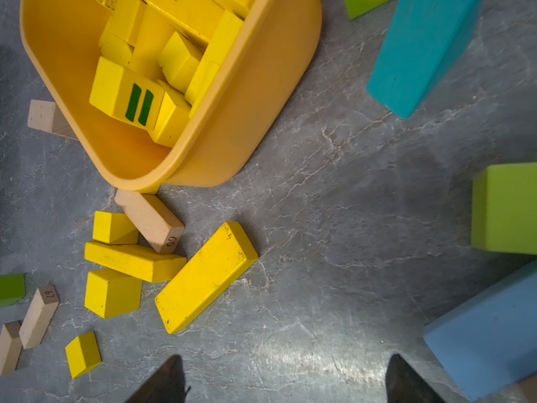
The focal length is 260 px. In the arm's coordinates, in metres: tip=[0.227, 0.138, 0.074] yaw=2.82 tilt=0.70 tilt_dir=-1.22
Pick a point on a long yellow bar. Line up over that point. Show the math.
Long yellow bar: at (205, 276)
Where the gripper would land: (334, 324)
Gap right in the image ≈ -0.085 m
Gap up in the image ≈ 0.023 m
Image right, in the arm's axes = (cos(yaw), sin(yaw)) = (cos(2.82), sin(2.82)) = (-0.949, 0.316)
Image up, in the arm's axes = (-sin(yaw), cos(yaw)) = (-0.316, -0.949)
Move = gap right * image right + gap up * image up = -0.085 * (-0.949, 0.316) + 0.023 * (-0.316, -0.949) = (0.073, -0.049) m
New position = tip + move = (0.227, 0.138) + (0.073, -0.049) = (0.300, 0.089) m
Distance to move = sqrt(0.073^2 + (-0.049)^2) = 0.088 m
Lined up before moving (within 0.02 m)? 0.088 >= 0.02, so no
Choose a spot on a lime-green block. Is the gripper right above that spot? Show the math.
Lime-green block: at (536, 208)
Where the gripper would land: (334, 324)
Gap right in the image ≈ 0.081 m
Gap up in the image ≈ 0.057 m
Image right, in the arm's axes = (cos(yaw), sin(yaw)) = (cos(2.82), sin(2.82)) = (-0.949, 0.316)
Image up, in the arm's axes = (-sin(yaw), cos(yaw)) = (-0.316, -0.949)
Move = gap right * image right + gap up * image up = 0.081 * (-0.949, 0.316) + 0.057 * (-0.316, -0.949) = (-0.095, -0.028) m
New position = tip + move = (0.227, 0.138) + (-0.095, -0.028) = (0.132, 0.110) m
Distance to move = sqrt((-0.095)^2 + (-0.028)^2) = 0.099 m
Lined up (within 0.02 m)? 0.099 >= 0.02, so no
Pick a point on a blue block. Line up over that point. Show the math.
Blue block: at (522, 327)
Where the gripper would land: (334, 324)
Gap right in the image ≈ 0.079 m
Gap up in the image ≈ 0.015 m
Image right, in the arm's axes = (cos(yaw), sin(yaw)) = (cos(2.82), sin(2.82)) = (-0.949, 0.316)
Image up, in the arm's axes = (-sin(yaw), cos(yaw)) = (-0.316, -0.949)
Move = gap right * image right + gap up * image up = 0.079 * (-0.949, 0.316) + 0.015 * (-0.316, -0.949) = (-0.080, 0.011) m
New position = tip + move = (0.227, 0.138) + (-0.080, 0.011) = (0.147, 0.149) m
Distance to move = sqrt((-0.080)^2 + 0.011^2) = 0.081 m
Lined up before moving (within 0.02 m)? 0.081 >= 0.02, so no
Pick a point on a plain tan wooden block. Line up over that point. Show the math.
Plain tan wooden block: at (151, 220)
Where the gripper would land: (334, 324)
Gap right in the image ≈ -0.143 m
Gap up in the image ≈ 0.061 m
Image right, in the arm's axes = (cos(yaw), sin(yaw)) = (cos(2.82), sin(2.82)) = (-0.949, 0.316)
Image up, in the arm's axes = (-sin(yaw), cos(yaw)) = (-0.316, -0.949)
Move = gap right * image right + gap up * image up = -0.143 * (-0.949, 0.316) + 0.061 * (-0.316, -0.949) = (0.116, -0.103) m
New position = tip + move = (0.227, 0.138) + (0.116, -0.103) = (0.343, 0.035) m
Distance to move = sqrt(0.116^2 + (-0.103)^2) = 0.155 m
Lined up before moving (within 0.02 m)? 0.155 >= 0.02, so no
